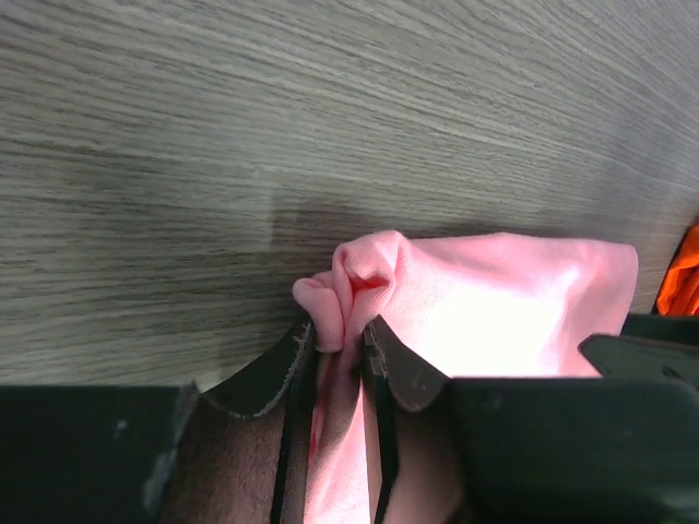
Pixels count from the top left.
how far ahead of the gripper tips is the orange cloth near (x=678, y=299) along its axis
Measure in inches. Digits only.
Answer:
5.7
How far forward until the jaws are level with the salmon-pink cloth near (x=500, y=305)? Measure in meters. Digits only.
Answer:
0.022
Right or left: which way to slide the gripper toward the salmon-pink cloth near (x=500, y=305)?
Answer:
right
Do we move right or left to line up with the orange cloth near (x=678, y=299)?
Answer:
right
